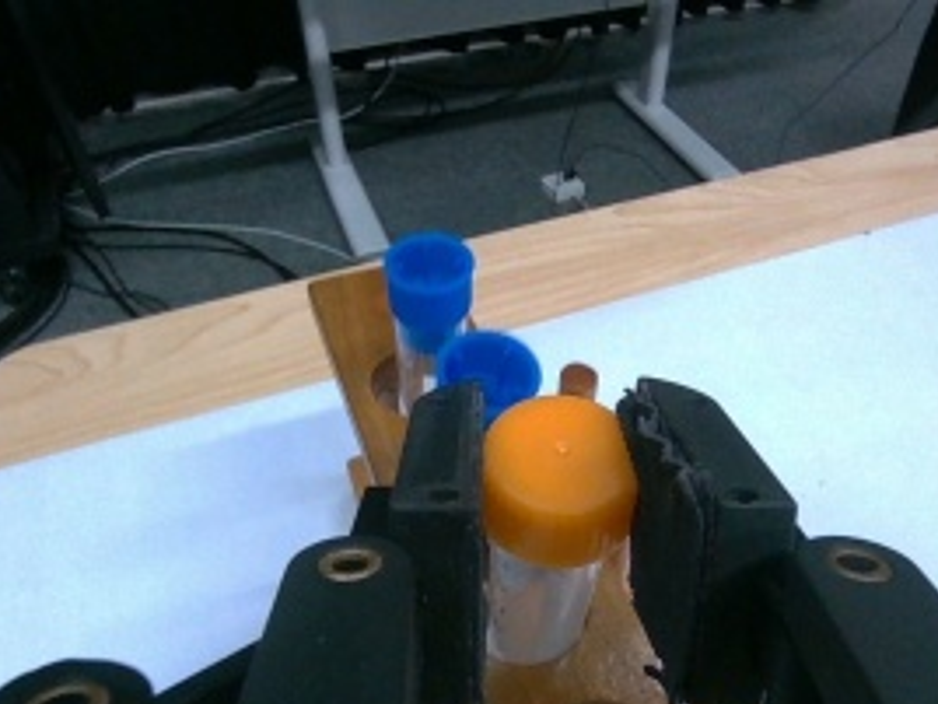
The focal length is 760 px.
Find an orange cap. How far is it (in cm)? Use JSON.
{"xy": [554, 464], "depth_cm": 9.2}
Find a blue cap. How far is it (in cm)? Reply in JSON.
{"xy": [488, 359], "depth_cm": 10.1}
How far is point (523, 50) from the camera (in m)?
2.05
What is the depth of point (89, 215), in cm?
153.4
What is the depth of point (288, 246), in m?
1.44
